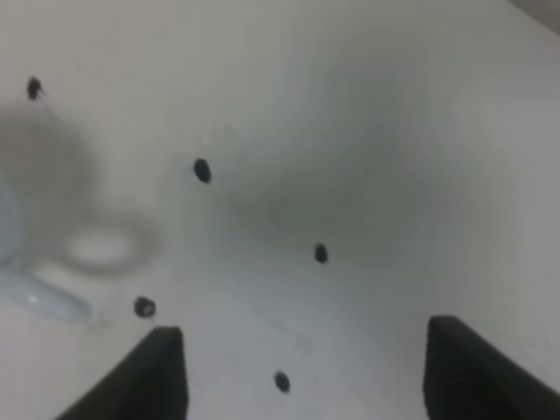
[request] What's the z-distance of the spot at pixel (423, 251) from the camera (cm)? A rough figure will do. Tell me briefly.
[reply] About 30 cm from the camera.
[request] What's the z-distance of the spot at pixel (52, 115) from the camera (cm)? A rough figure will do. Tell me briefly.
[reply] About 25 cm from the camera.
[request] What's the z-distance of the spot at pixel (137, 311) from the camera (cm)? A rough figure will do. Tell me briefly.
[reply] About 25 cm from the camera.
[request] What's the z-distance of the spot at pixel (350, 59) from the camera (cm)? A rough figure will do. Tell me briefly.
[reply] About 30 cm from the camera.
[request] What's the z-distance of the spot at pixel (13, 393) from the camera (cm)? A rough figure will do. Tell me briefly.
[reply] About 23 cm from the camera.
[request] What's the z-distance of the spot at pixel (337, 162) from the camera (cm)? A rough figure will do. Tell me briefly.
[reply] About 29 cm from the camera.
